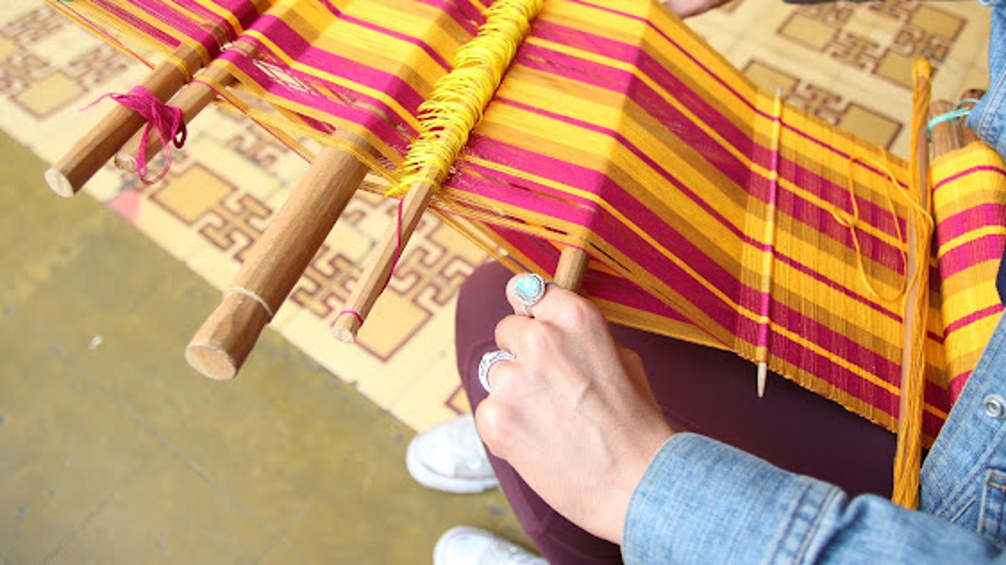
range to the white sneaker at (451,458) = 1160 millimeters
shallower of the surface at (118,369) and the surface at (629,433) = the surface at (629,433)
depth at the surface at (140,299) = 1324 millimeters
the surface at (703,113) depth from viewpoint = 892 millimeters
